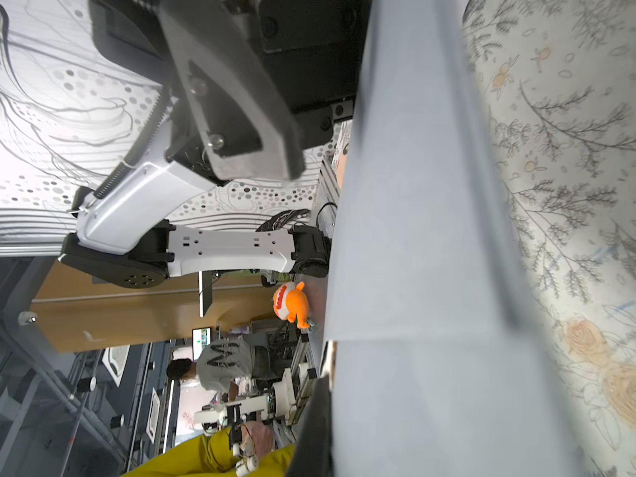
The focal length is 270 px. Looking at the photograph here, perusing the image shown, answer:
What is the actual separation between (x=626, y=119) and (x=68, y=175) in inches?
35.88

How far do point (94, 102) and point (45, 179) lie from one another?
0.224 metres

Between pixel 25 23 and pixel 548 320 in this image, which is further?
pixel 25 23

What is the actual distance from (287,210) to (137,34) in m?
0.700

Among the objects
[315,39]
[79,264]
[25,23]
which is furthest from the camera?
[25,23]

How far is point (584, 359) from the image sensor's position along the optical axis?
0.200 metres

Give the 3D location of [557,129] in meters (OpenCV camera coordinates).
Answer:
(0.203, -0.086, 0.215)

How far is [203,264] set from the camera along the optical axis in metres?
0.406

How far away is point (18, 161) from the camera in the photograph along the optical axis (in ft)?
1.957

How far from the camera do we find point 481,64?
28.2cm

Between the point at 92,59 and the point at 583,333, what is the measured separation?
2.608ft

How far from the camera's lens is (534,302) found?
0.766 ft

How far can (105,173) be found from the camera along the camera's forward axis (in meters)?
0.654

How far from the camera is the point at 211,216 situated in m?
0.813

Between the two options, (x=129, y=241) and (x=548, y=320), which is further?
(x=129, y=241)

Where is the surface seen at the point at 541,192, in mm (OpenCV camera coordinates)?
(199, -38, 227)

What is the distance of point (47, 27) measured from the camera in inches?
18.66
